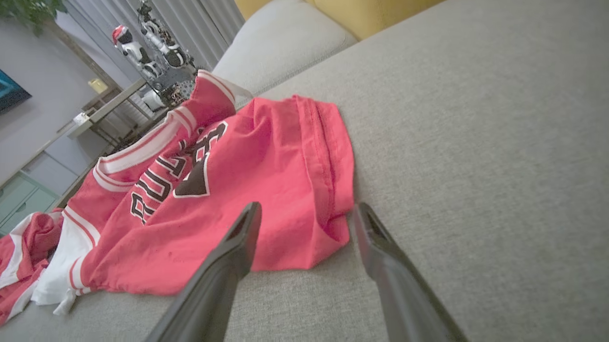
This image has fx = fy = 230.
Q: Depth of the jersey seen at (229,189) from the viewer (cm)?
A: Around 21.6 cm.
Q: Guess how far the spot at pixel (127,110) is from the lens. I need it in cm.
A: The camera is 287.8 cm from the spot at pixel (127,110).
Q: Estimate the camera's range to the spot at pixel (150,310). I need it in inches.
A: Maybe 7.5 in.
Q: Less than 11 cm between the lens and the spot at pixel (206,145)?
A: No
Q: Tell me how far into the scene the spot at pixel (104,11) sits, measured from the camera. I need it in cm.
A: Estimated at 282.7 cm.
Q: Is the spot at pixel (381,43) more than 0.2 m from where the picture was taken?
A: Yes
